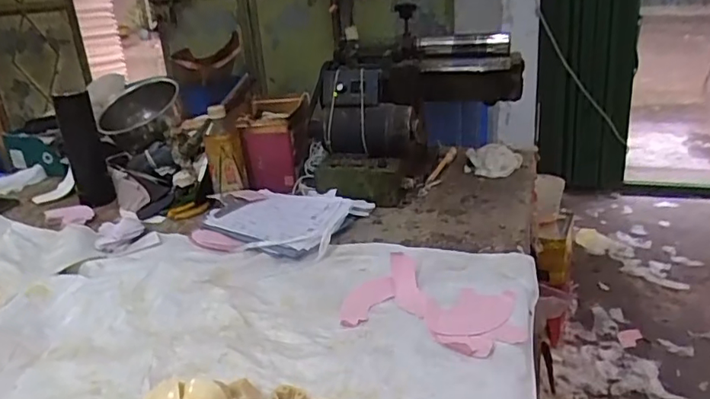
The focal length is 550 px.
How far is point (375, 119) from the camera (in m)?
0.905
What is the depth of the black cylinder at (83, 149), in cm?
105.3
